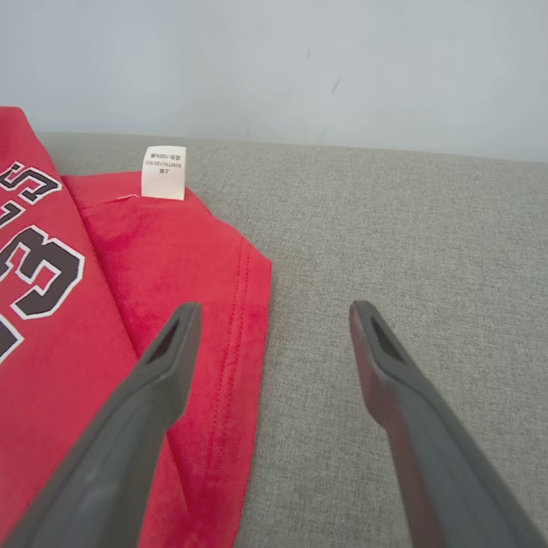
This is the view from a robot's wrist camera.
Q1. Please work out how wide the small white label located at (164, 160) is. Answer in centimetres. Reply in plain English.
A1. It measures about 2.5 centimetres.

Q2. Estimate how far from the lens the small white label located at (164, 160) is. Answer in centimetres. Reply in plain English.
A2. 21.1 centimetres or so.

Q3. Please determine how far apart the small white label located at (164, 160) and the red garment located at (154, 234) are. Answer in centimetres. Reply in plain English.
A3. Just about 4.5 centimetres.

